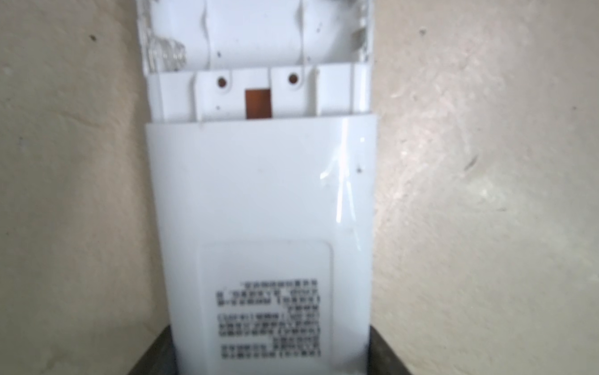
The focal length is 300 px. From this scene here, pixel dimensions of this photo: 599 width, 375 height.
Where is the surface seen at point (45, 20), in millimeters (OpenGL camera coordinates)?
(-62, 38, -65)

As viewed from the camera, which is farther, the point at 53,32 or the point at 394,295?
the point at 394,295

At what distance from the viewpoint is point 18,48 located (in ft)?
0.215

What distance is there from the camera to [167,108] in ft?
0.212

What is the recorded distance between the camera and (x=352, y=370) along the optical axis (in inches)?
3.28

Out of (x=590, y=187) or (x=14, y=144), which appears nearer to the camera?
(x=14, y=144)

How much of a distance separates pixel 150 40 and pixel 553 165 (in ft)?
0.372

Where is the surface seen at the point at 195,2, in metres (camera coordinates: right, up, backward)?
(-0.024, 0.040, -0.065)

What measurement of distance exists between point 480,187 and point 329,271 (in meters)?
0.053

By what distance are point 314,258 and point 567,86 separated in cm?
8.2

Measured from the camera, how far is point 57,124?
0.235 feet

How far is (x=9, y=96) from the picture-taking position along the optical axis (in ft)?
0.223

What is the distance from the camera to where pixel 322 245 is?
7.2 cm

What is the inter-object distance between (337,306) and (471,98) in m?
0.063

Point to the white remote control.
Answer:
[260, 200]

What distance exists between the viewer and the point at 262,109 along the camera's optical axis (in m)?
0.067

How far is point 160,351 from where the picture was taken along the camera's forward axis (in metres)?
0.081
